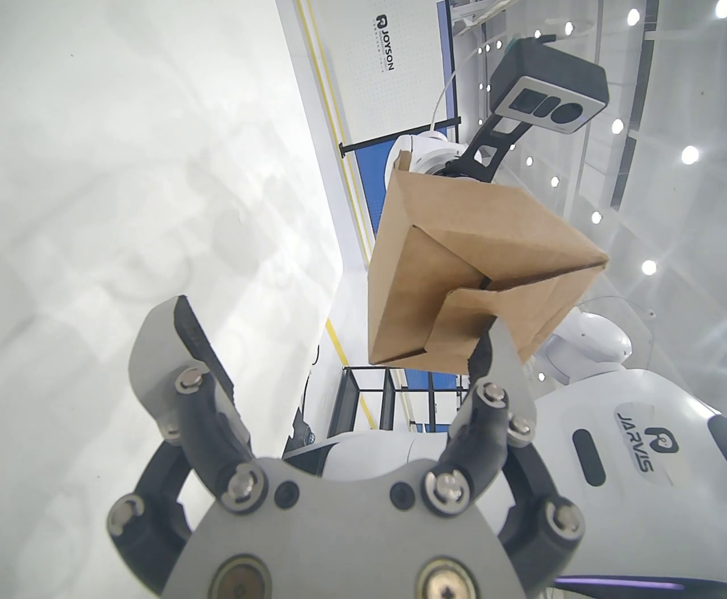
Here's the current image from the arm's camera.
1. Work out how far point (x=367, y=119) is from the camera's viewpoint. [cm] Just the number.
260.9
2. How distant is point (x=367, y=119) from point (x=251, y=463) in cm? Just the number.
315.7
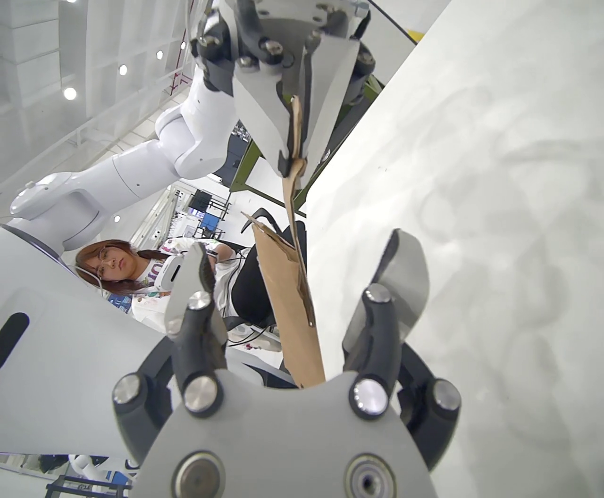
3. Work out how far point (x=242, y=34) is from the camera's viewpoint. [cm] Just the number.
9.9
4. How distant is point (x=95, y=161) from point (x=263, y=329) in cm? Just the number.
564.7
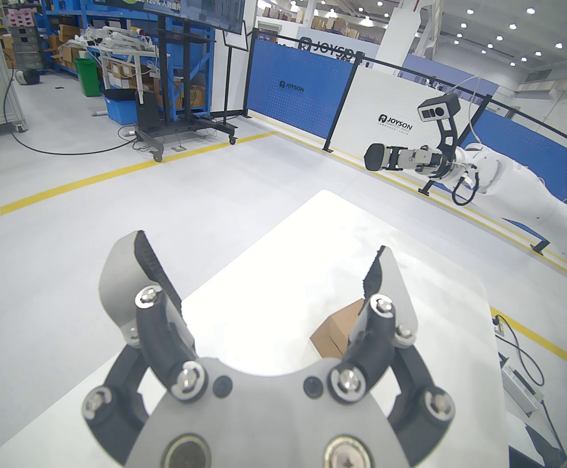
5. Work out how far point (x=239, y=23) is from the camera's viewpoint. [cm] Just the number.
202.2
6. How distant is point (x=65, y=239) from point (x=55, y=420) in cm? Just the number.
127.1
